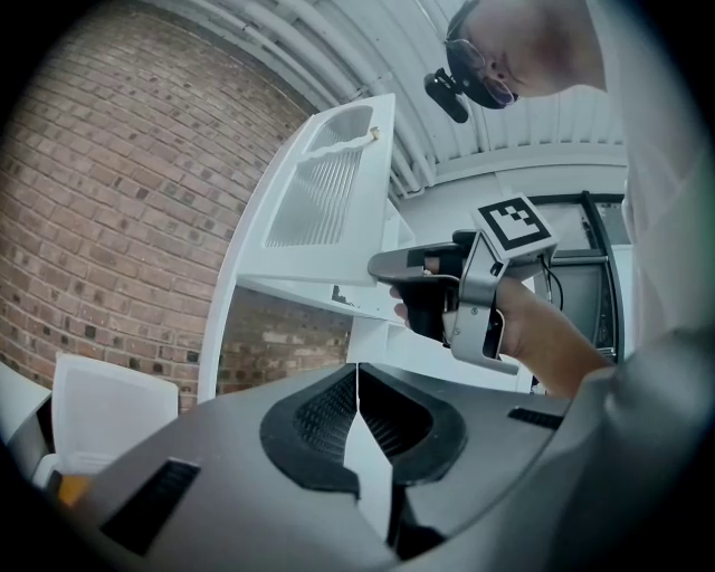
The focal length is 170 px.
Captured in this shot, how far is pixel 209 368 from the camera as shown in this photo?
272 mm

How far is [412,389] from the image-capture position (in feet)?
0.23

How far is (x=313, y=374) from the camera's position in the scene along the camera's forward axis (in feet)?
0.29

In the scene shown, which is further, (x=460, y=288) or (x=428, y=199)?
(x=428, y=199)

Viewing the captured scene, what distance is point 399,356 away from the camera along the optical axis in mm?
994

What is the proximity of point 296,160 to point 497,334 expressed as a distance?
22.17 inches

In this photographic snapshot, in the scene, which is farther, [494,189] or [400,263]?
[494,189]

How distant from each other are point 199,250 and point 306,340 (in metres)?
0.61

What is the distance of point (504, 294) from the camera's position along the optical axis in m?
0.11

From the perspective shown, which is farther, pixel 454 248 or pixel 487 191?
pixel 487 191

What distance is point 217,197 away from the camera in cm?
49.3

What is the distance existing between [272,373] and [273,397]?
76.4 centimetres

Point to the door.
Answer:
(324,211)

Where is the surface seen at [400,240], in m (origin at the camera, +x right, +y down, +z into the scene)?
(0.331, -0.315, 1.212)

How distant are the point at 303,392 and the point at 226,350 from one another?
674mm

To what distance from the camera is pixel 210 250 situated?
0.49 metres

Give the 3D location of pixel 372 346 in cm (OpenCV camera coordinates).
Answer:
(8.6, 33.4, 84.6)

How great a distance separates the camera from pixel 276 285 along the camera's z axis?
0.39 meters
